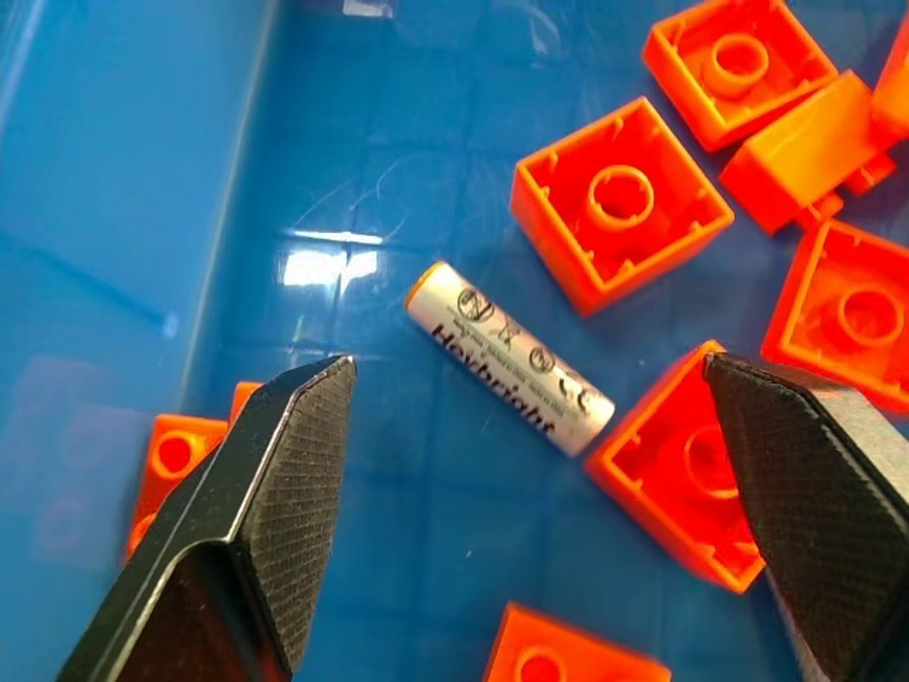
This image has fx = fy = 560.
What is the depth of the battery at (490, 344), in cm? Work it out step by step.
Real size ~ 5.1 cm
Endpoints: (417, 282), (596, 434)
Size in the image = sqrt((596 - 417)**2 + (434 - 282)**2) = 235 px
Depth = focal length * real size / size in the image = 560 * 5.1 / 235 = 12.2 cm
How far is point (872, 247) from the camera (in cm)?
12.3
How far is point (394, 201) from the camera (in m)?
0.148
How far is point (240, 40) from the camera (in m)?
0.149
